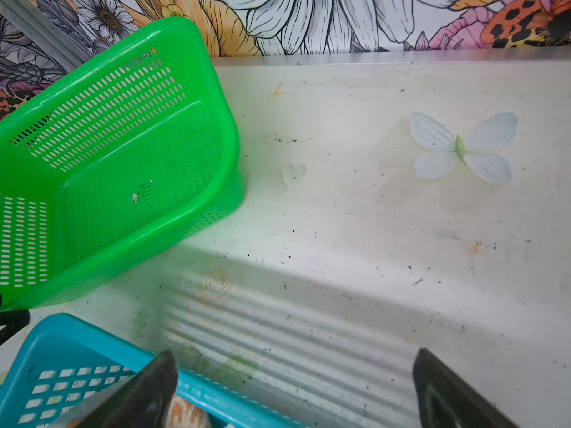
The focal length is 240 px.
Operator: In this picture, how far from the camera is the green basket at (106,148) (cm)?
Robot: Depth: 41.0 cm.
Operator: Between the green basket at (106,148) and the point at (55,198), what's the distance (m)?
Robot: Around 0.116 m.
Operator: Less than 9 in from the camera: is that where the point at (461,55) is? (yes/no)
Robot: No
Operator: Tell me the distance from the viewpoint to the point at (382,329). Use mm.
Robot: It's about 218 mm away.
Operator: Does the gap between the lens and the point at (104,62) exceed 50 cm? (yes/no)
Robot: No
